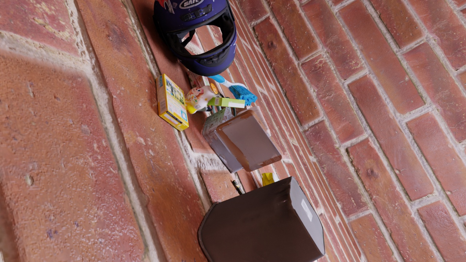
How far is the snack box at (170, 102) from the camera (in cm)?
87.9
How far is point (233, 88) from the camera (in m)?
1.17
